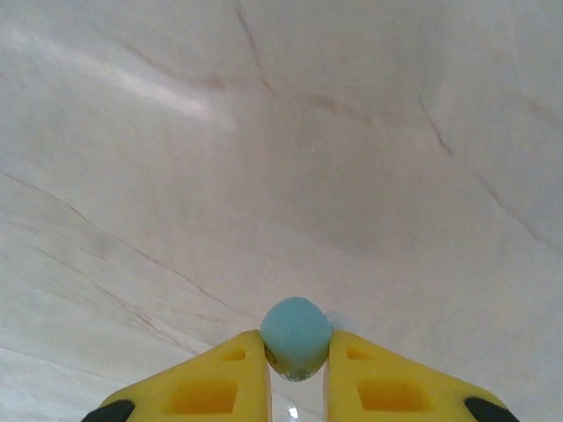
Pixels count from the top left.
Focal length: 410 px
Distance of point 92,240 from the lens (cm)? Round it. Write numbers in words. twelve centimetres
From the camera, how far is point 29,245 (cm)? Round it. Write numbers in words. twelve centimetres
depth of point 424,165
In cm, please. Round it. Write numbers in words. nine centimetres
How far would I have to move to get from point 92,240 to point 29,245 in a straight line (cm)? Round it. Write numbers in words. two centimetres
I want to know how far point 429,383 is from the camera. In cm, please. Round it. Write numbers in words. seven centimetres
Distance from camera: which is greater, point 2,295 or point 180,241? point 2,295
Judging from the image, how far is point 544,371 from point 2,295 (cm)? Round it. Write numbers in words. nineteen centimetres
